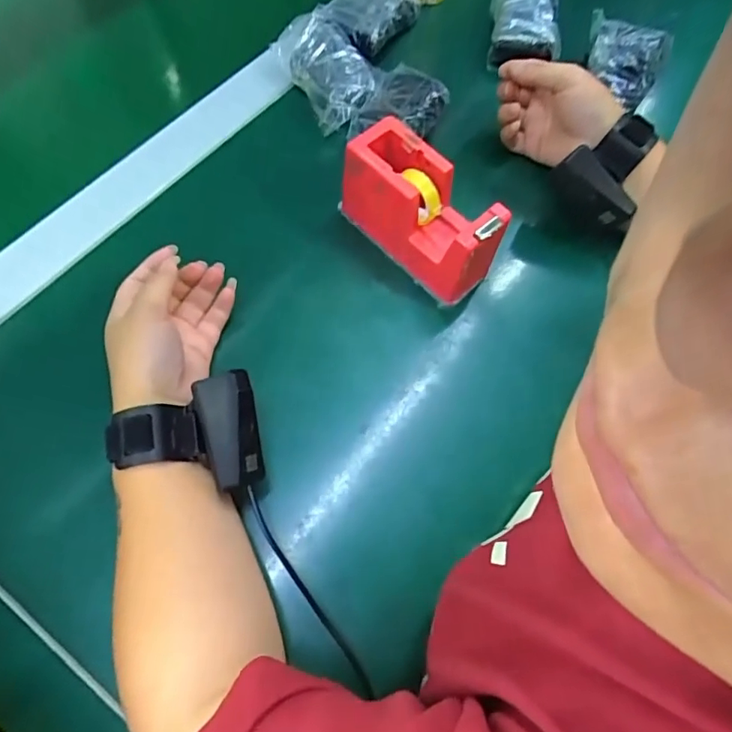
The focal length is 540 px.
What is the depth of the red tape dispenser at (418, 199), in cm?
42.1
